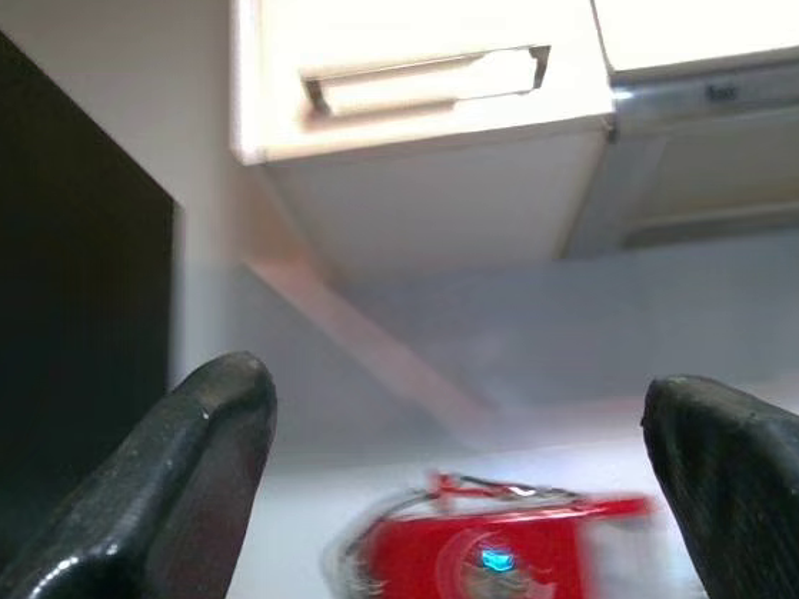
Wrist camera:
is the drawer handle left or right of the red coffee machine near <533, 578> in this picture?
Options: right | left
=> left
Answer down or up: on screen, which way is the drawer handle from the red coffee machine near <533, 578>?
Options: down | up
=> up
